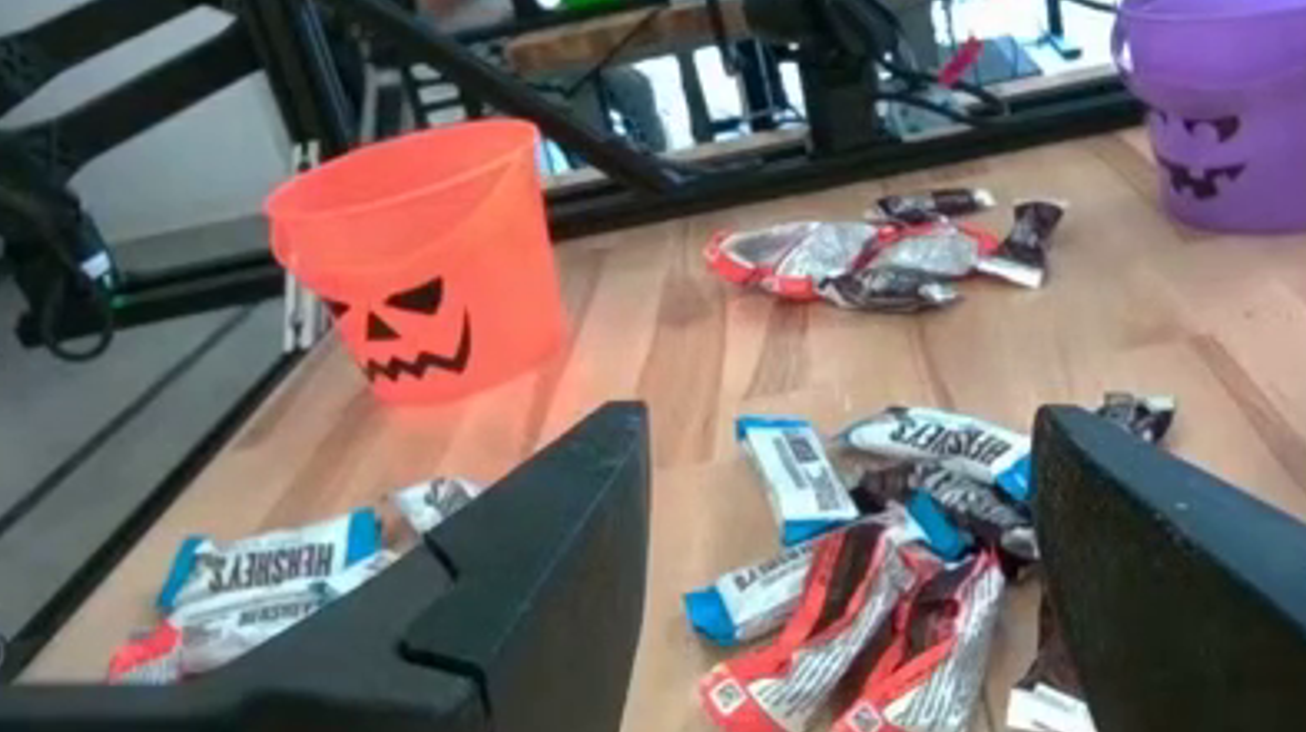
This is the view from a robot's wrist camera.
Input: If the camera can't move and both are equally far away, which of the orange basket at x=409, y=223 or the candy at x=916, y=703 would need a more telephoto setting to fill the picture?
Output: The candy
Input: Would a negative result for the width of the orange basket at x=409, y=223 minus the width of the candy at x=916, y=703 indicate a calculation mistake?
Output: Yes
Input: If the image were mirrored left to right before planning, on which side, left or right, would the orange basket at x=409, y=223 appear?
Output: Right
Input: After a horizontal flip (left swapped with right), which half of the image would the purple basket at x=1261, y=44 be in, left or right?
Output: Left
